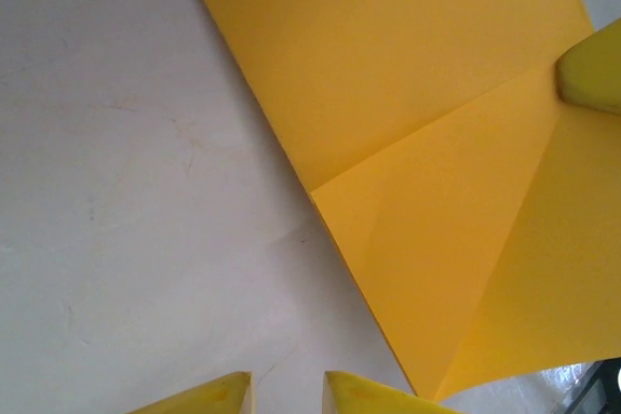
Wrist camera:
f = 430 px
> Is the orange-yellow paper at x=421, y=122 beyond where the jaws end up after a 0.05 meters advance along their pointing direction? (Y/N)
Y
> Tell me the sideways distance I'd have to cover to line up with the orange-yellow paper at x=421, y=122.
Right by 4.4 centimeters
